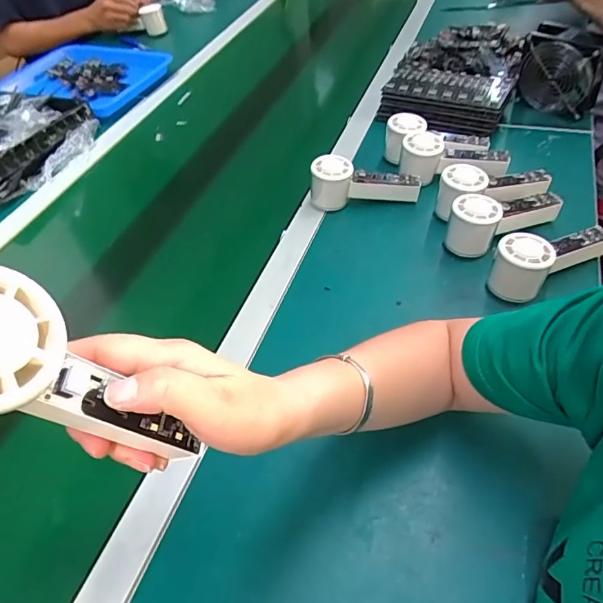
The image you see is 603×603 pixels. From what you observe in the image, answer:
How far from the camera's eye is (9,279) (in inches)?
7.49

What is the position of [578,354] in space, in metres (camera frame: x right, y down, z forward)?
(0.170, 0.032, 0.285)

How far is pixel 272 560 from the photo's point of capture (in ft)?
1.256

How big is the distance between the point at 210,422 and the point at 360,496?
236 mm

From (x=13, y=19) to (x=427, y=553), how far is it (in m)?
1.513

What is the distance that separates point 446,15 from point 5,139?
1.079 metres

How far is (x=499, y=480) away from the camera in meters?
0.402

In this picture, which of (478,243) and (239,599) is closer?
(239,599)

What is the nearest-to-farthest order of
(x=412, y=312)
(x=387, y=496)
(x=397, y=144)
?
(x=387, y=496) → (x=412, y=312) → (x=397, y=144)

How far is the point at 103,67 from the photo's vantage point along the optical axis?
106.8cm

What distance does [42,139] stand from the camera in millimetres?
794

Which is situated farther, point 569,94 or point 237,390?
point 569,94

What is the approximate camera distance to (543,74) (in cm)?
80.2

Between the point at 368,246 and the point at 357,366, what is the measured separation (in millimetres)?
314

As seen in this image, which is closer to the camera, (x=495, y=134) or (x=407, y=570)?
(x=407, y=570)

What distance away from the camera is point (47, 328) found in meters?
0.195

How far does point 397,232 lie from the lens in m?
0.641

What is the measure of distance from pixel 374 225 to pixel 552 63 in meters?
0.435

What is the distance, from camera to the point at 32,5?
123.1 cm

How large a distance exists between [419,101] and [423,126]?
106mm

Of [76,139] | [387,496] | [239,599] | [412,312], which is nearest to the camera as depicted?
[239,599]

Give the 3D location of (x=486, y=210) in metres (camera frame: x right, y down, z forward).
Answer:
(0.219, -0.107, 0.550)

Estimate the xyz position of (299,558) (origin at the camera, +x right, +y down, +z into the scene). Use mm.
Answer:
(-1, 212, 383)
